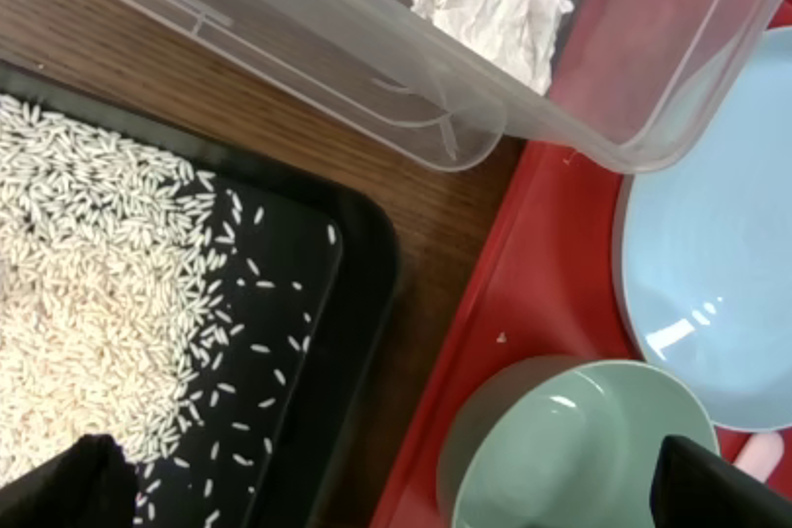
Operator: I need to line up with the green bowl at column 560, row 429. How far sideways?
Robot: From here, 0.075 m right.
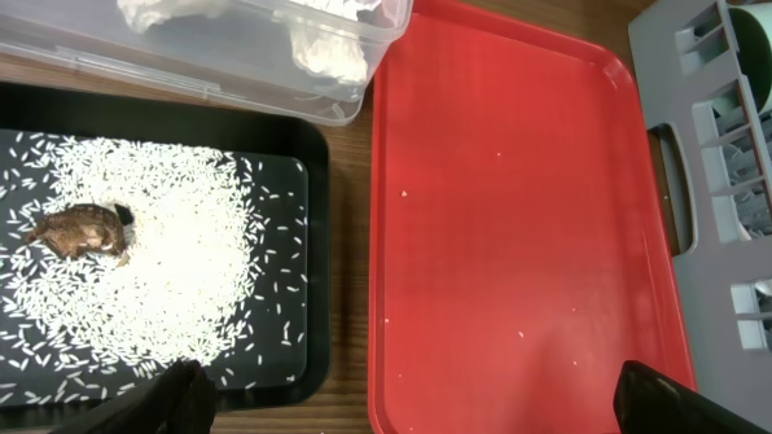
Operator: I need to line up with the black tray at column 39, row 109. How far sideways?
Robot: From here, 0.228 m left.
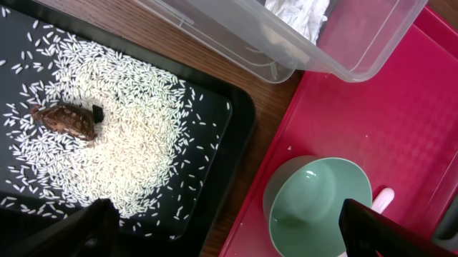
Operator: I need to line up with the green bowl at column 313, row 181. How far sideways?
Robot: From here, 0.101 m right.
